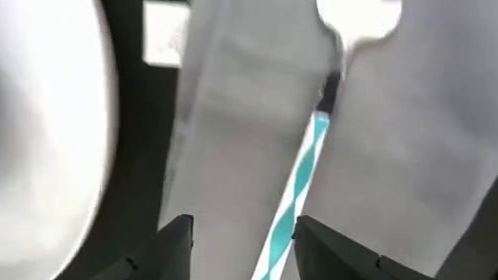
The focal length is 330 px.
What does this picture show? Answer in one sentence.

A utensil with a white head and a teal-and-white striped handle lies on a grey surface between the dark jaws of a gripper, with part of a round white object on the left.

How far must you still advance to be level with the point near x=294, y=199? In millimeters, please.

Around 39 millimeters

